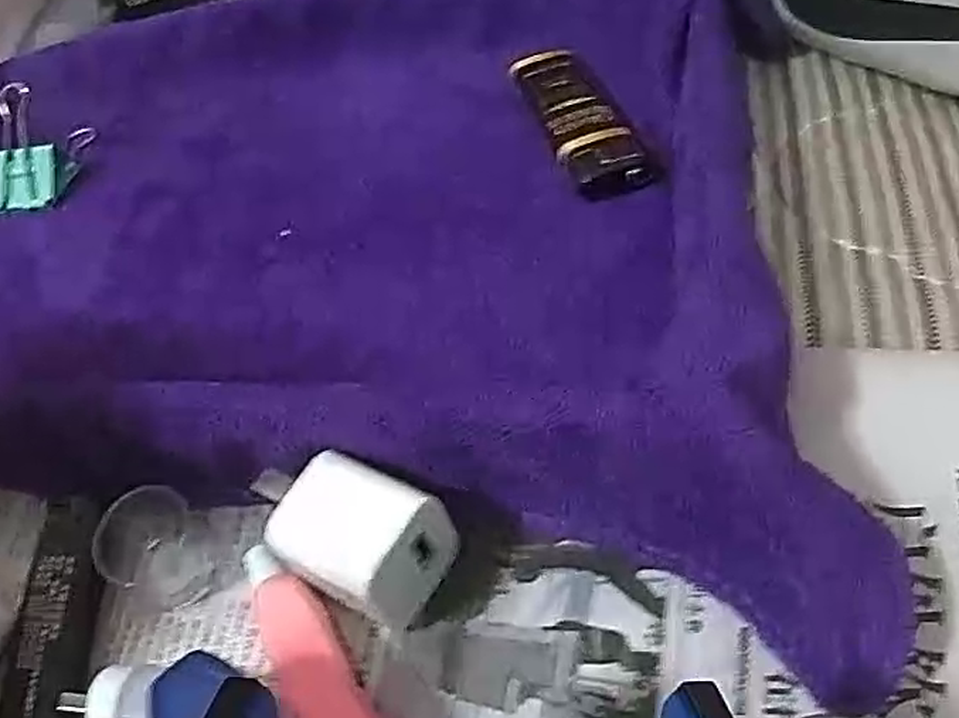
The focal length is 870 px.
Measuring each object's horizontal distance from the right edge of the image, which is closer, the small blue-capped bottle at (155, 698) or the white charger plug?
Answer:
the white charger plug
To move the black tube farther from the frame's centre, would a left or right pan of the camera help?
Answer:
right
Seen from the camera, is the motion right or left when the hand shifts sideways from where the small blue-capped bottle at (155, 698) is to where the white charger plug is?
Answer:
right
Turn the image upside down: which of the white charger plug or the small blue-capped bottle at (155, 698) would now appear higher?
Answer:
the small blue-capped bottle
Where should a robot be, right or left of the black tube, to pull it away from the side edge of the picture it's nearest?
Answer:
right
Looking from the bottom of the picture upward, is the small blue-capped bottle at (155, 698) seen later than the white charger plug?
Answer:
no
